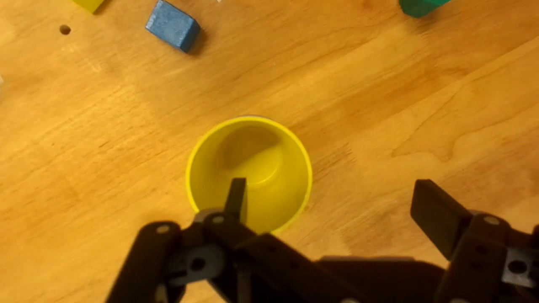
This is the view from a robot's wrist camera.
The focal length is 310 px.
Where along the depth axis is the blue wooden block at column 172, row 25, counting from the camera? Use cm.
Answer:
Around 26.5 cm.
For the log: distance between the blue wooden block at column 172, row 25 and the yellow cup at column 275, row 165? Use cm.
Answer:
Around 15.8 cm, point to point.
